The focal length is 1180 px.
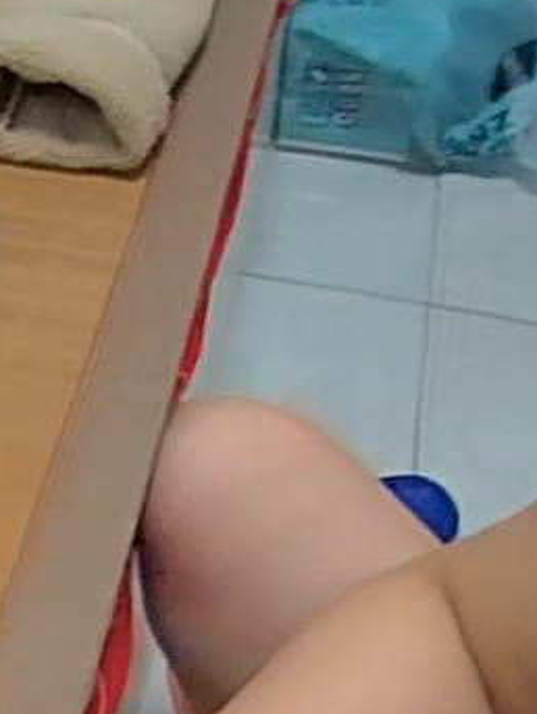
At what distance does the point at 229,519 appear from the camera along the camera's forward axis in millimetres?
568

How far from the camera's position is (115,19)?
28.79 inches

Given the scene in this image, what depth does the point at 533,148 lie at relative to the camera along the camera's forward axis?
1513 millimetres

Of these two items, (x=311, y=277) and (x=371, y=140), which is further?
(x=371, y=140)

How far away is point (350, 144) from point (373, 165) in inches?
1.52

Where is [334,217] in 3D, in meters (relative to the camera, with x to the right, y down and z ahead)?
(0.077, -0.166, 1.417)

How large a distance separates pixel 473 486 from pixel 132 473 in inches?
32.19

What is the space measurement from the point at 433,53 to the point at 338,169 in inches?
7.04

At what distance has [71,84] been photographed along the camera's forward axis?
66.6 cm

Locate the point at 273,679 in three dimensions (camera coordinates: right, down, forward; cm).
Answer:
(0.1, 10.3, 38.4)

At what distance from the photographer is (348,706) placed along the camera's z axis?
0.381 metres

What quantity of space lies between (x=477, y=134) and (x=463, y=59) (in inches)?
4.23

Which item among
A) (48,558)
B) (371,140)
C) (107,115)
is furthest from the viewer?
(371,140)

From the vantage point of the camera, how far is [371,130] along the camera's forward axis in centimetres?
147.0

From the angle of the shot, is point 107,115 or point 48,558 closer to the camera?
point 48,558

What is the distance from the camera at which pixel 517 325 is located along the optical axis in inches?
53.82

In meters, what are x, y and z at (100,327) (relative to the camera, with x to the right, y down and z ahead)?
(-0.088, -0.015, 0.614)

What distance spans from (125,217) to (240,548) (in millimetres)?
216

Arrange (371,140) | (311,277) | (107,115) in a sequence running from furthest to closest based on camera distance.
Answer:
(371,140), (311,277), (107,115)

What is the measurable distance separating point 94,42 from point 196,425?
0.826ft

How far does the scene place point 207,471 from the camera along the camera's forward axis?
56.4 centimetres

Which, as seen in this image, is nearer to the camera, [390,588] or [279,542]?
[390,588]

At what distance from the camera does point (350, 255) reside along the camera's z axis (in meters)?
1.378
